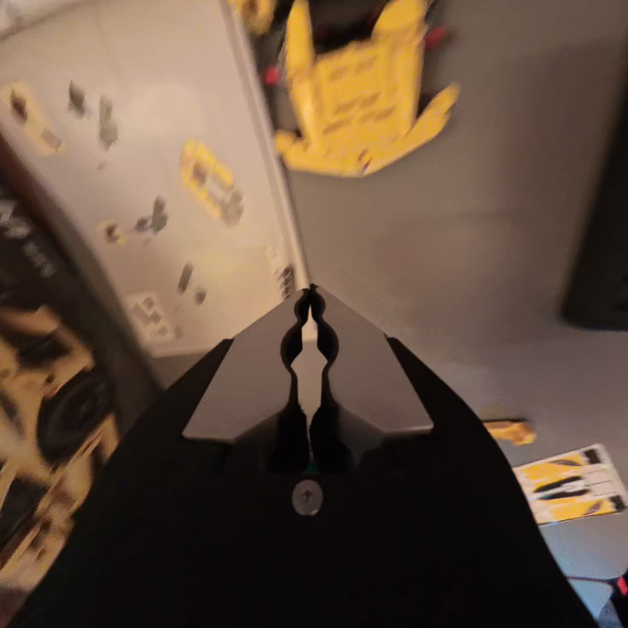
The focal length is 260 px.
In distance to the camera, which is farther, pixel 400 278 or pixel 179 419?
pixel 400 278

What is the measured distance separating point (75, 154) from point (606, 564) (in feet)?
2.428

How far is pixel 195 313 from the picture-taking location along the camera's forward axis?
26.6cm

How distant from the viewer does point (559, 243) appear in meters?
0.200

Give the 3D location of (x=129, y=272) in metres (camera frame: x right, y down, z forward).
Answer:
(-0.179, -0.040, 0.255)

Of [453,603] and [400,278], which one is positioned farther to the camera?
[400,278]

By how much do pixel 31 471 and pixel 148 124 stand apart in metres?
0.273

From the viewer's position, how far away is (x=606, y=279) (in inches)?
7.49

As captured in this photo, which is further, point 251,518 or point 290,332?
point 290,332

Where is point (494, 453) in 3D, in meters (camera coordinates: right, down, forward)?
(0.042, 0.032, 0.061)

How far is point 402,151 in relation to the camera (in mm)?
166

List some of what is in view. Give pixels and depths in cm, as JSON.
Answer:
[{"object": "open instruction booklet", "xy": [153, 170], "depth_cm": 20.4}, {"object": "sticker sheet", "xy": [570, 482], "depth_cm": 29.8}, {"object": "car", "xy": [357, 102], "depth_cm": 15.0}]

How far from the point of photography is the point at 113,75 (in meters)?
0.170

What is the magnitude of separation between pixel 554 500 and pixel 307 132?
18.42 inches

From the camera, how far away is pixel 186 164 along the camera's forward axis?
20.0 centimetres

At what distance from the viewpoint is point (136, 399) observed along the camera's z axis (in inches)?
11.29

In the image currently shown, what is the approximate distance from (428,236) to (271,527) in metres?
0.216

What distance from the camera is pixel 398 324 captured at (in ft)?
0.806
